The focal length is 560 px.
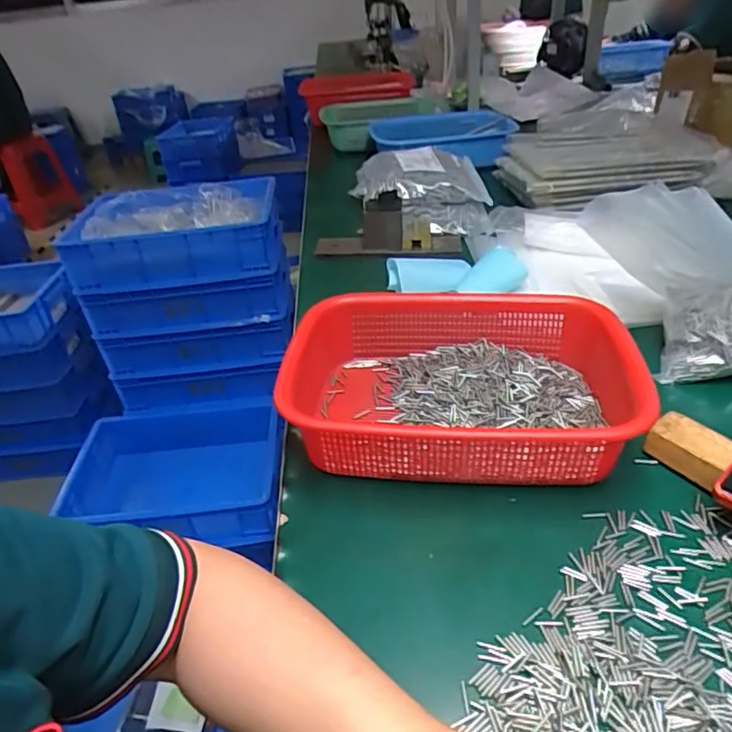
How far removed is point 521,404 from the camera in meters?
0.495

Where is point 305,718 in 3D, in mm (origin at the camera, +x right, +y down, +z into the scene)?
(-29, 166, 265)

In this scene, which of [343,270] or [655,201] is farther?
[343,270]

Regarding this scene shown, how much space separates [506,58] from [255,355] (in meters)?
1.380

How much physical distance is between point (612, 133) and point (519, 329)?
580mm

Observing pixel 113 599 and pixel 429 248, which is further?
pixel 429 248

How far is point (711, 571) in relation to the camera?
1.228ft

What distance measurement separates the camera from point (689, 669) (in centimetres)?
32.0

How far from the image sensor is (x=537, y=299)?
21.56 inches

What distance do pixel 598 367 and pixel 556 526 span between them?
19.1cm

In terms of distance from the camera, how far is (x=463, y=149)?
1117mm

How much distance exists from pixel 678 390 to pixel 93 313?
1.027 metres

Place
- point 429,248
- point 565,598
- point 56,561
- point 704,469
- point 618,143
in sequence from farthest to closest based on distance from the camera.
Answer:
point 618,143, point 429,248, point 704,469, point 565,598, point 56,561

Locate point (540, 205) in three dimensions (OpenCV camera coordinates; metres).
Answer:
(0.280, -0.256, 0.900)

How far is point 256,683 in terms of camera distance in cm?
27.9

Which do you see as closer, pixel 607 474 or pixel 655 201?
pixel 607 474

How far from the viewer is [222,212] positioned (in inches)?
45.85

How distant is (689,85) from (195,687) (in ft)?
3.800

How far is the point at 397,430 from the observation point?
402mm

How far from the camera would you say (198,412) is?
1.254 meters

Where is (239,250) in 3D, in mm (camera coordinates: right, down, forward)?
(-243, -222, 1080)

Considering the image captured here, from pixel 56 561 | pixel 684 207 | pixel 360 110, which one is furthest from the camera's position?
pixel 360 110

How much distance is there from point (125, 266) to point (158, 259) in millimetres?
63
